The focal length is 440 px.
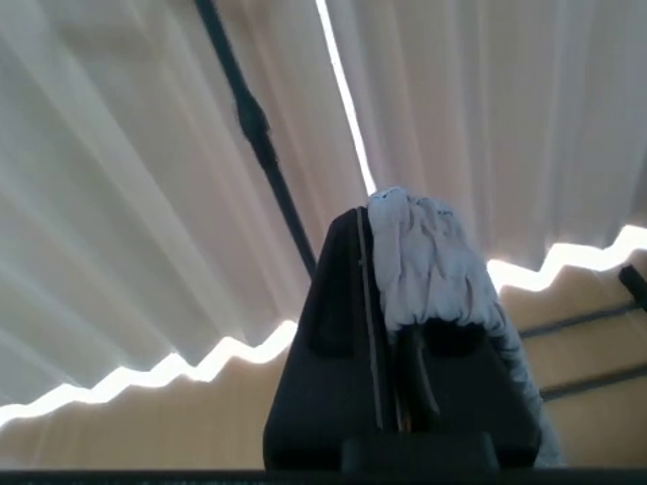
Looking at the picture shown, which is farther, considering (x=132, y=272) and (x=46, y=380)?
(x=46, y=380)

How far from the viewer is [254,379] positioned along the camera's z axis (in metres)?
1.182

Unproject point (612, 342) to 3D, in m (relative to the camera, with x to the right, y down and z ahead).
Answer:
(0.679, 0.236, 0.992)

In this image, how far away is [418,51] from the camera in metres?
0.727

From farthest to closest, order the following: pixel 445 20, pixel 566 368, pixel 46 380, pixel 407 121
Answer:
pixel 46 380 → pixel 566 368 → pixel 407 121 → pixel 445 20

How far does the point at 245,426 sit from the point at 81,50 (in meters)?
0.881

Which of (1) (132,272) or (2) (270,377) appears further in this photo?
(2) (270,377)

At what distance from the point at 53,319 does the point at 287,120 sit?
736mm

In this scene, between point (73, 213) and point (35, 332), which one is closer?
point (73, 213)

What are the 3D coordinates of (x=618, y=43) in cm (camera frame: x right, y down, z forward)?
(52.5, -35.5, 74.9)

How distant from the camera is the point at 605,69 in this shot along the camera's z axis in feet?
2.561

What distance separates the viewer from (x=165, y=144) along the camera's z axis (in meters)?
0.783

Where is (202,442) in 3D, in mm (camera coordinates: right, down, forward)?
(-300, 499, 1098)

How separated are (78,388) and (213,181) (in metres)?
0.807

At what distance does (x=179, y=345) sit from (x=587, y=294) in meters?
1.053

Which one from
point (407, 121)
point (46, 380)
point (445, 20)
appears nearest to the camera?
point (445, 20)

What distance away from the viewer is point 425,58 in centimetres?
73.0

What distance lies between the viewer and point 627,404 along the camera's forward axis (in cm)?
89.9

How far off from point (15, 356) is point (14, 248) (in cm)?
40.3

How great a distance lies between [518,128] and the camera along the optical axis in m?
0.832

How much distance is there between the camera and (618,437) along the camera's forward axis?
0.865 metres

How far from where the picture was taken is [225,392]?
1.176 metres

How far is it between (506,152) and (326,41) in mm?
434
